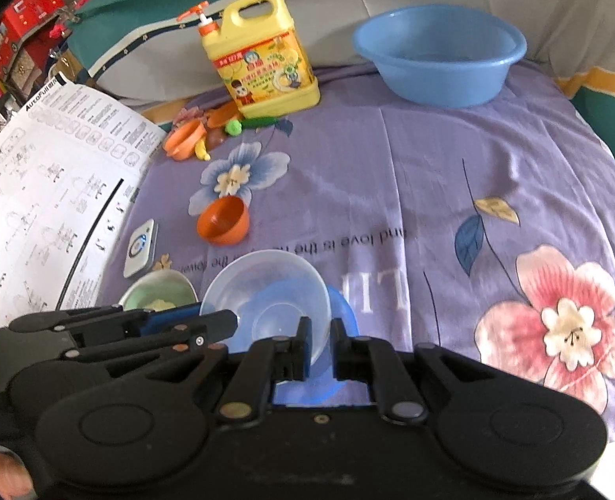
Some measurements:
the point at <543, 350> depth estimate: 17 centimetres
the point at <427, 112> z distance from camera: 36 centimetres
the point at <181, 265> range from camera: 36 centimetres
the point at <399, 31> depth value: 40 centimetres
